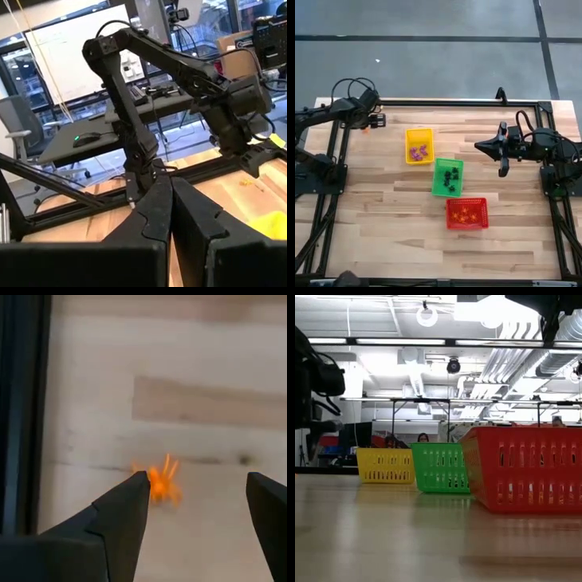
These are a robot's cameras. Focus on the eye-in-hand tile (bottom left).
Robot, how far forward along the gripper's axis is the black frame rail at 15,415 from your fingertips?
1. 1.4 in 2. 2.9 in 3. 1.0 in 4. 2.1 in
3. 1.0 in
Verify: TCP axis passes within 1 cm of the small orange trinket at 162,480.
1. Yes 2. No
2. No
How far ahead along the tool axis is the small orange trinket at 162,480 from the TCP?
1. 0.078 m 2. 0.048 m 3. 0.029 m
3. 0.029 m
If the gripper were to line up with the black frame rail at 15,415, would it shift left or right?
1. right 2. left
2. left
